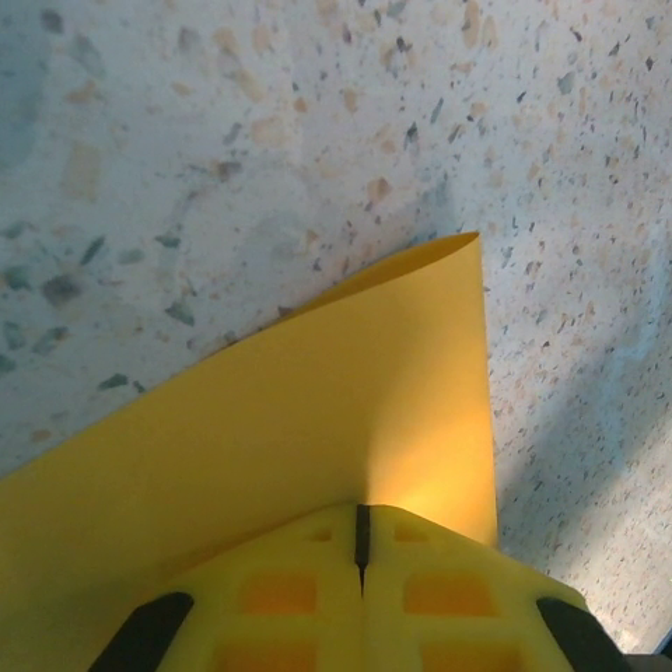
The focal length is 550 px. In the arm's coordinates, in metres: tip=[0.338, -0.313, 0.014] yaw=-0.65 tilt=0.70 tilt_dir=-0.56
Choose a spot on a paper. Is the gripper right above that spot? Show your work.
Paper: pixel (357, 399)
Spot straight below the gripper: (353, 527)
Offset right in the image ≈ -0.001 m
Offset up in the image ≈ 0.027 m
Image right, in the arm's axes = (cos(yaw), sin(yaw)) = (cos(-0.65), sin(-0.65)) = (0.796, -0.605)
Image up, in the arm's axes = (-sin(yaw), cos(yaw)) = (0.605, 0.796)
Move = offset right × image right + offset up × image up = -0.001 × (0.796, -0.605) + 0.027 × (0.605, 0.796) = (0.016, 0.022) m
New position = tip + move = (0.338, -0.313) + (0.016, 0.022) = (0.354, -0.291) m
Length of the move = √(0.016² + 0.022²) = 0.027 m
Lined up (within 0.02 m)? 0.027 ≥ 0.02, so no
